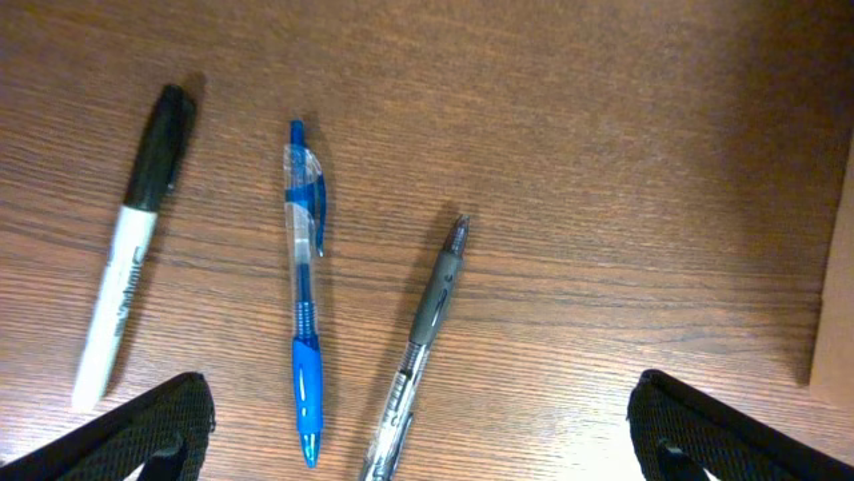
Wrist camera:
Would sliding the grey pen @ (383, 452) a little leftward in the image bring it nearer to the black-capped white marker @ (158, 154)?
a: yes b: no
a

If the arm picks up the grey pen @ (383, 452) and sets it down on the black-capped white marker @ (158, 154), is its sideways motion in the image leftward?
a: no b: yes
b

